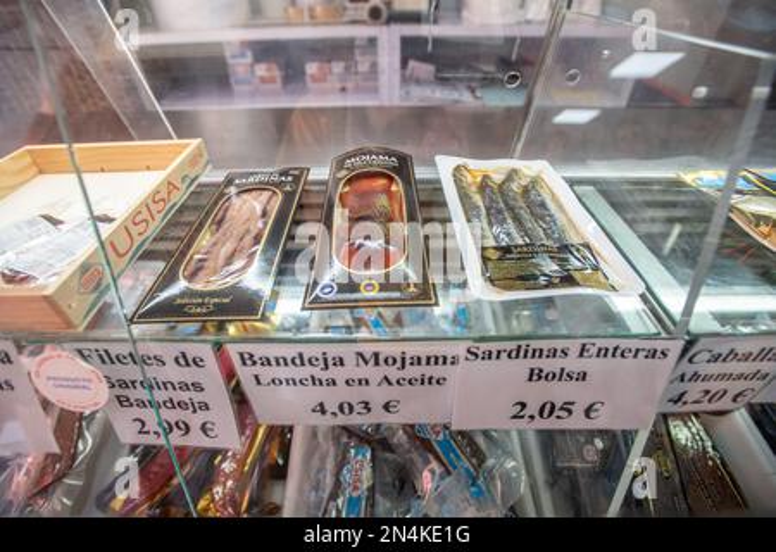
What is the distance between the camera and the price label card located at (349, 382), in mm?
The depth is 378 millimeters.

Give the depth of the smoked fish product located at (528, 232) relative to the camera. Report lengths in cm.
About 41 centimeters.

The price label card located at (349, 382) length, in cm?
It measures roughly 15 centimeters.

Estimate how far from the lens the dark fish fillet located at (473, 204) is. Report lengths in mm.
Roughly 443 millimeters from the viewpoint.

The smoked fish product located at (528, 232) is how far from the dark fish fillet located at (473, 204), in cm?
I get 6 centimeters.

